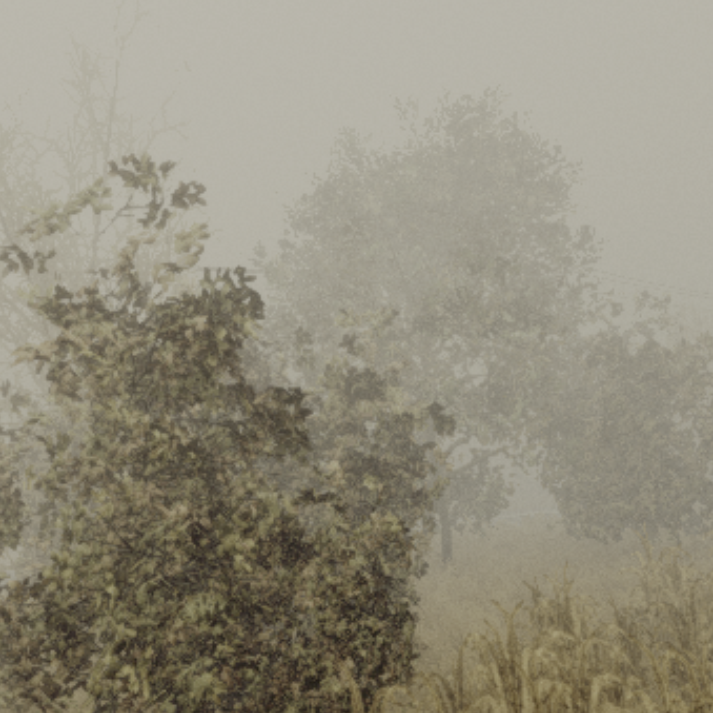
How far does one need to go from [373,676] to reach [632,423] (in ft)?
46.1

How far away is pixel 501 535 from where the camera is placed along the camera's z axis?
29.1m

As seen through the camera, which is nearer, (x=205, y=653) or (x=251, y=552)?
(x=251, y=552)

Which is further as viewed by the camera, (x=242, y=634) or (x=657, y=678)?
(x=242, y=634)

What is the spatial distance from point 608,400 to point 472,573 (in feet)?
20.6

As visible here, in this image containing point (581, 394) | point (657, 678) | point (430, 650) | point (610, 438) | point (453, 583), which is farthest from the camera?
point (581, 394)

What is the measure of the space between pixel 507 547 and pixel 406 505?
42.7 feet

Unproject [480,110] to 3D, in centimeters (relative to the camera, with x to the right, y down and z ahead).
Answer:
(381, -763, 1998)

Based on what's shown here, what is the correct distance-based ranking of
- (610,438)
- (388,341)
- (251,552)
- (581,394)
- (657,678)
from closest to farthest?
1. (657,678)
2. (251,552)
3. (388,341)
4. (610,438)
5. (581,394)

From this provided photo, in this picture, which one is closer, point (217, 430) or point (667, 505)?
point (217, 430)

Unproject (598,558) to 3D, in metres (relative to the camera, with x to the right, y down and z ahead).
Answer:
(6.77, 5.49, 20.35)

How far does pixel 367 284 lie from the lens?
62.1ft

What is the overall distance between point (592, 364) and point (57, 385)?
1588 centimetres

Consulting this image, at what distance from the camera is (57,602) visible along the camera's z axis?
6621 mm

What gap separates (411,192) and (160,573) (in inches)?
570

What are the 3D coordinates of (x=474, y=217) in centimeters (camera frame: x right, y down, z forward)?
(368, -445, 2086)

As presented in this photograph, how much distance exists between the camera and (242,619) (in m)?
8.38

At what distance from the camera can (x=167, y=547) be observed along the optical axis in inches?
282

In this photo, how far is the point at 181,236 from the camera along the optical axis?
6834 millimetres

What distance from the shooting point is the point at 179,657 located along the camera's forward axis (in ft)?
25.0

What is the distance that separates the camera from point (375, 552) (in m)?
7.29

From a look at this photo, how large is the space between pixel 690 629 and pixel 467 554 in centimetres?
1334
